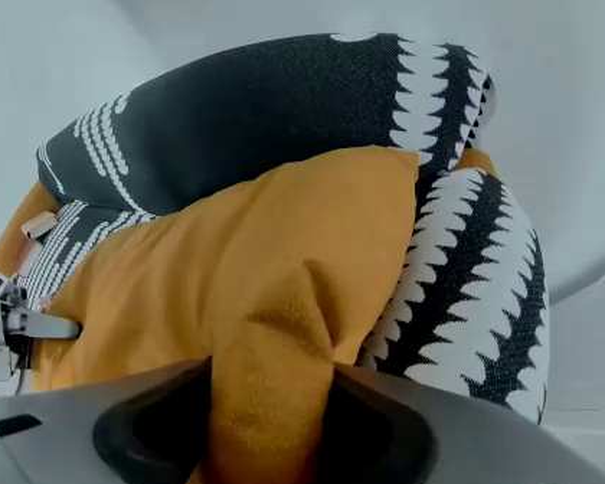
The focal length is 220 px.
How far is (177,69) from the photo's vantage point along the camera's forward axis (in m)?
0.24

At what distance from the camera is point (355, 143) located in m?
0.21

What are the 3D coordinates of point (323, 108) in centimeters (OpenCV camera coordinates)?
(2.5, -13.5, 20.6)

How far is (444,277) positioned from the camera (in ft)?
0.47

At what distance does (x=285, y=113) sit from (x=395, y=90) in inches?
4.45

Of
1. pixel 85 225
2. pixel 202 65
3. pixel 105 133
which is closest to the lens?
pixel 202 65

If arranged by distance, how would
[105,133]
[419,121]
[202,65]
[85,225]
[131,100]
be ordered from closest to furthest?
1. [419,121]
2. [202,65]
3. [131,100]
4. [105,133]
5. [85,225]

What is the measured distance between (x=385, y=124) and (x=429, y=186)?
0.231 ft

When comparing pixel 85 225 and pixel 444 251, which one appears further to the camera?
pixel 85 225

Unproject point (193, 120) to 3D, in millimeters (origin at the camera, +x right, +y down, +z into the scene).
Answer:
(-148, -177, 263)

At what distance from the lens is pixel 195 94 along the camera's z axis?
0.24 metres

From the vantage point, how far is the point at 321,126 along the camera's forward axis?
8.44 inches

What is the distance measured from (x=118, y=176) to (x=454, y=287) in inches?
24.82

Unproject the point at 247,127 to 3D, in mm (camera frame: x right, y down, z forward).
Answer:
(-64, -142, 245)

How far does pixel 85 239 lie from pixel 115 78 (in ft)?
1.78

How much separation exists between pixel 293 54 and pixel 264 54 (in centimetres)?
3.6

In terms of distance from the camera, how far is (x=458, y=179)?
7.38 inches

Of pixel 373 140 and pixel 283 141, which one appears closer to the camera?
pixel 373 140

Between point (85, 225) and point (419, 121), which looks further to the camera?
point (85, 225)

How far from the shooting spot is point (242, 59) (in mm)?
211

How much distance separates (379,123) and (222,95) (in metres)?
0.19

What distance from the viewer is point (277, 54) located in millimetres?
199

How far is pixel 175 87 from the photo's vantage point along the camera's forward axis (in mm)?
249
